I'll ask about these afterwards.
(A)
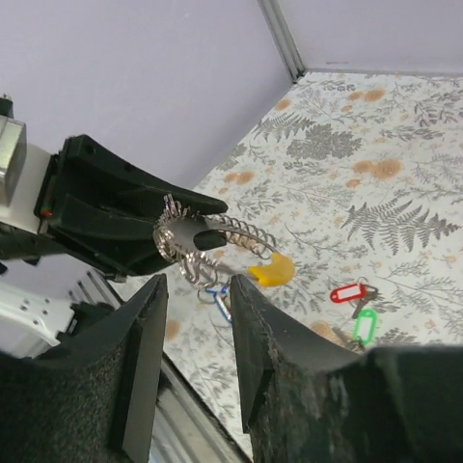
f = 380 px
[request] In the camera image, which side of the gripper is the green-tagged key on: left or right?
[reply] right
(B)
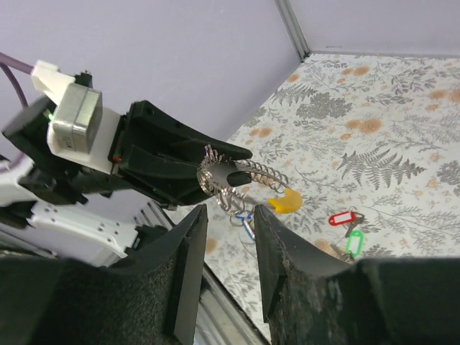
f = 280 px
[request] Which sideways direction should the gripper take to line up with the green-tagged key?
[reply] right
